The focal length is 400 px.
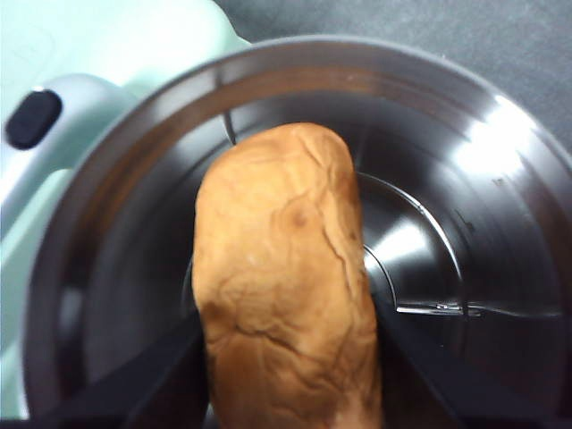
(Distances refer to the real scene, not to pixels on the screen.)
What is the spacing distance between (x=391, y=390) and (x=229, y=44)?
173mm

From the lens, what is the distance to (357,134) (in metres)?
0.135

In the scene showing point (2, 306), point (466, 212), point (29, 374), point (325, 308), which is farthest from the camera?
point (2, 306)

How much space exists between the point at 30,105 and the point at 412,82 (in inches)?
5.05

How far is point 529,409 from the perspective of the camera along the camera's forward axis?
0.067 meters

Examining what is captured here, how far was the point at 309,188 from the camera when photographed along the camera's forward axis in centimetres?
9.8

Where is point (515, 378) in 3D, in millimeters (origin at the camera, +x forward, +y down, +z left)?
(116, 48, -64)

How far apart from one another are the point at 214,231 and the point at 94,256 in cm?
5.4

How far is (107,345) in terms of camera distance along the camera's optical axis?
0.426 feet

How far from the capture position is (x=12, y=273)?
165mm

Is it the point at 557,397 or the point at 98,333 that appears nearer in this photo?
the point at 557,397

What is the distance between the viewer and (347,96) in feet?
0.415

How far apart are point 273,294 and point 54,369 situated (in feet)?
0.243

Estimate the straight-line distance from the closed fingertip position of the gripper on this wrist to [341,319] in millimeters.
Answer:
35

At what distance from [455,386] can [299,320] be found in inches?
1.31

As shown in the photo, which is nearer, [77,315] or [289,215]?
[289,215]

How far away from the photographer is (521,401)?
6.9cm

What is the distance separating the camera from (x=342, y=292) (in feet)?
0.301

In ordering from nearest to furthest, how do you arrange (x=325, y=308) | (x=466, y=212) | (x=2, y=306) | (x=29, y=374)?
1. (x=325, y=308)
2. (x=29, y=374)
3. (x=466, y=212)
4. (x=2, y=306)

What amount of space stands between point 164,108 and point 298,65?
0.143ft

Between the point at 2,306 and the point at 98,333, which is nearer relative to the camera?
the point at 98,333

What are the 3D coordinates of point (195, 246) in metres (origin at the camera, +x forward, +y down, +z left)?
(0.100, 0.008, 0.024)

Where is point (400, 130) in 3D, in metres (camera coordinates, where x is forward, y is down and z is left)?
(0.129, -0.027, -0.034)

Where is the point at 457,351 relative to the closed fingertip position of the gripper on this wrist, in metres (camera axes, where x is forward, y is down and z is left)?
(0.021, 0.020, -0.057)

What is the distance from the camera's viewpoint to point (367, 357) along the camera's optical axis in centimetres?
9.1

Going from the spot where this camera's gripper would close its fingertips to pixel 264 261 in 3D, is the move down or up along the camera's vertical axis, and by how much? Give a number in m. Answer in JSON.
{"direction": "up", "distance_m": 0.018}

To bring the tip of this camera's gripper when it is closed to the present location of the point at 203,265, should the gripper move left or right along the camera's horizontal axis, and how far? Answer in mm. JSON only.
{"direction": "left", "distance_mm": 22}
